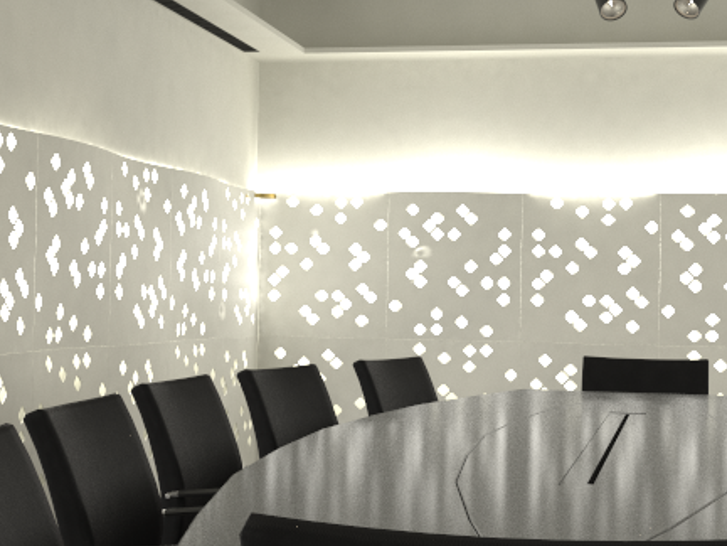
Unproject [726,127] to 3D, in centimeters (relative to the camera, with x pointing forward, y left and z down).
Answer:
(649, -158, -63)

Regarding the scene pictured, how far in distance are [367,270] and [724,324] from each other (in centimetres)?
157

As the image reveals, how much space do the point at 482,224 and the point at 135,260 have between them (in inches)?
73.4

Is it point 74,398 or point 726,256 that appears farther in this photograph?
point 726,256

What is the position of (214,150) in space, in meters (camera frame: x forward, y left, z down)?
(6.31, 0.63, -0.52)

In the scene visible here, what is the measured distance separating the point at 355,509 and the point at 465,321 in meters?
4.78

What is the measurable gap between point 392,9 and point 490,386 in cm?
177

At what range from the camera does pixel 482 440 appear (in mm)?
2964

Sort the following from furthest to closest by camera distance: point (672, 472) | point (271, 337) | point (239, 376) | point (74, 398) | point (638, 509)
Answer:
point (271, 337), point (74, 398), point (239, 376), point (672, 472), point (638, 509)

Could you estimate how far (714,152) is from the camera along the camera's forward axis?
6.50 m

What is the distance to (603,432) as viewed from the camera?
10.6 ft

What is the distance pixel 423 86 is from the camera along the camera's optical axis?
22.3ft

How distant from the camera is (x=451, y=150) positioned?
6.75 m

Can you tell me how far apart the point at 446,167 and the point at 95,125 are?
2138 millimetres

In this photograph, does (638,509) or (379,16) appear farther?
(379,16)

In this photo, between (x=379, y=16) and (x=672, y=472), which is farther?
(x=379, y=16)

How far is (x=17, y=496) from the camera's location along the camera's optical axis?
6.32 feet

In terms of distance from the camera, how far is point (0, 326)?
420 centimetres

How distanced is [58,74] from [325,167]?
228cm

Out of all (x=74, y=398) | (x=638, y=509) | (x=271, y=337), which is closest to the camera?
(x=638, y=509)

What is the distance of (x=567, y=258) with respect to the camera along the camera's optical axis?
6486mm

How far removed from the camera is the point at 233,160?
21.6ft

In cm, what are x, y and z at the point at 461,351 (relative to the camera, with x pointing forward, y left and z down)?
(659, -43, 35)
